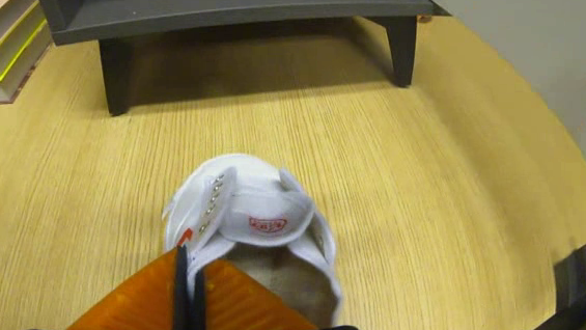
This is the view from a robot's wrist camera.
Prompt: What is the depth value of the wooden table at [17, 185], in centimeters? No need to be exact.
Response: approx. 23 centimeters

Prompt: Does point [115, 107] or point [409, 72] sit farther from the camera?
Response: point [409, 72]

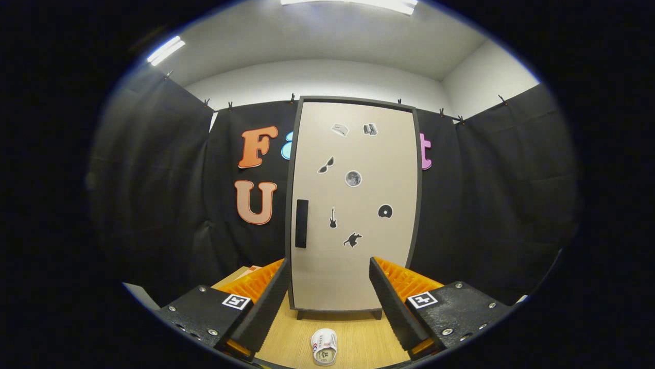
Prompt: What is the depth value of the tall shoe cabinet at [353, 204], in centimeters? No need to be exact.
Response: approx. 42 centimeters

Prompt: Does the dark handle at [301, 223] or point [271, 70] sit farther from the camera?
Response: point [271, 70]

